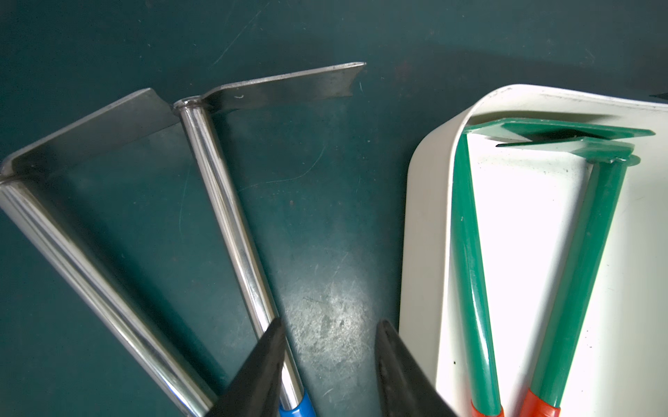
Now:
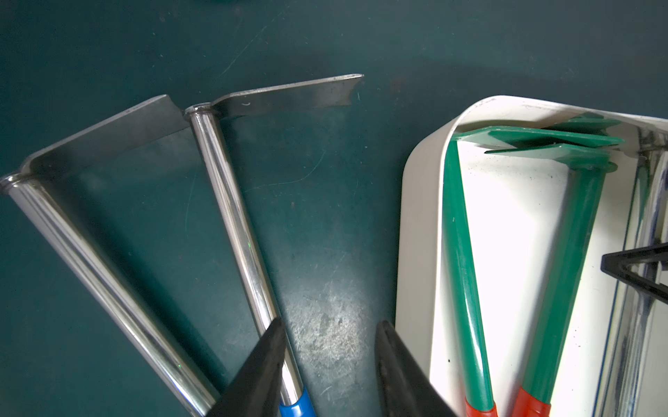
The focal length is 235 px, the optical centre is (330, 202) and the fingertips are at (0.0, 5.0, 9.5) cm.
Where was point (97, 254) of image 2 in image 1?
[87, 257]
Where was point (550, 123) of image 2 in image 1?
[571, 114]
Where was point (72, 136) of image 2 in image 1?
[53, 134]
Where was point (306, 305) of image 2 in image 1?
[306, 307]
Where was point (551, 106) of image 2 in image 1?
[573, 95]
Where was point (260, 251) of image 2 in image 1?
[257, 252]
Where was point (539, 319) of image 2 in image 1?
[550, 320]
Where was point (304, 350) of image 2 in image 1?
[305, 352]
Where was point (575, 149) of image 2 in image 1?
[595, 142]
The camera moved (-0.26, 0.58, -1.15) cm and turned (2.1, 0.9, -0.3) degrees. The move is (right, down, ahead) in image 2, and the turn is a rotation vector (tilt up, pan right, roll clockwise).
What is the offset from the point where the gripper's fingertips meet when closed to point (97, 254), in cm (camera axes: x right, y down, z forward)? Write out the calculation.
In image 1: (87, 257)
Lens distortion: small
Without the rotation = (87, 257) rotated by (-2.1, -0.9, 0.3) degrees = (77, 266)
Shift in x = 77 - 97 = -20 px
Pixels from centre = 77 - 330 = -253 px
Depth = (focal length × move right - pixels from centre × move ahead) / shift = (235 × (-0.26) - (-253) × (-1.15)) / (-20) = (-61.1 - 290.95) / (-20) = -352.05 / (-20) = 17.6 cm
Right of the camera ≈ -17.6 cm
Down from the camera ≈ 3.7 cm
Offset = (right, down, depth) - fingertips = (-17.6, 3.7, 17.6) - (0.0, 5.0, 9.5) = (-17.6, -1.3, 8.1) cm
Would the fingertips close on that exact spot? no
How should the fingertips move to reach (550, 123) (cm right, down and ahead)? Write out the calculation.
In image 1: (571, 114)
Lens distortion: small
Without the rotation = (571, 114) rotated by (-2.1, -0.9, 0.3) degrees = (561, 126)
Shift in x = 561 - 550 = 11 px
Pixels from centre = 561 - 330 = 231 px
Depth = (focal length × move right - pixels from centre × move ahead) / shift = (235 × (-0.26) - 231 × (-1.15)) / 11 = (-61.1 - (-265.65)) / 11 = 204.55 / 11 = 18.6 cm
Right of the camera ≈ 17.6 cm
Down from the camera ≈ -5.9 cm
Offset = (right, down, depth) - fingertips = (17.6, -5.9, 18.6) - (0.0, 5.0, 9.5) = (17.6, -10.9, 9.1) cm
Would the fingertips close on that exact spot? no
